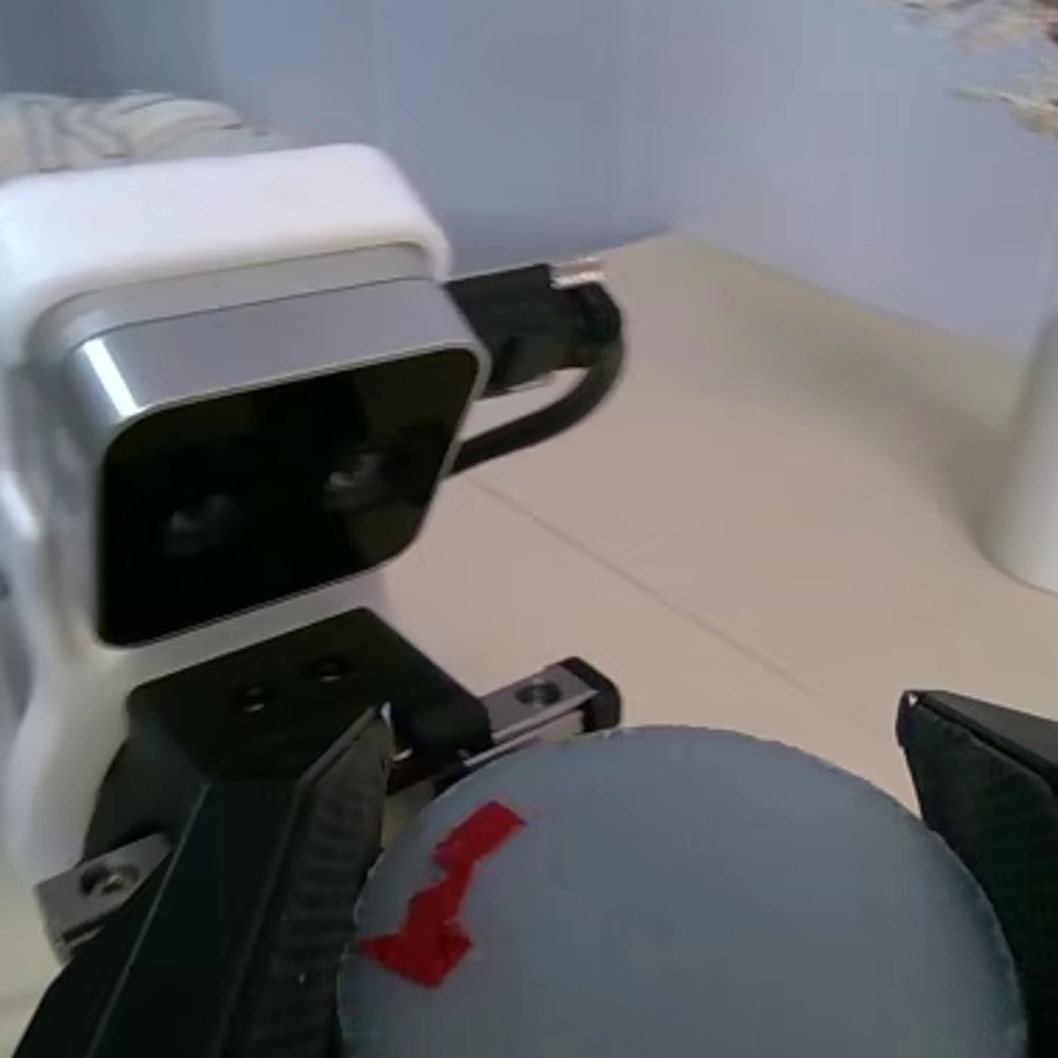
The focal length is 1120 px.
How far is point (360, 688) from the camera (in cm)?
13.9
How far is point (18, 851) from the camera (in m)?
0.15
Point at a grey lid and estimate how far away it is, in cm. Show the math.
Position in the image: (725, 1042)
Edge pixels: (344, 1031), (1020, 1009)
Size in the image = √((1020 − 344)² + (1031 − 1009)²) = 676 px
Physical size ≈ 4.4 cm
Distance = focal length × physical size ÷ size in the image = 1120 × 4.4 ÷ 676 = 7.3 cm
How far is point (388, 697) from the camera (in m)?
0.14
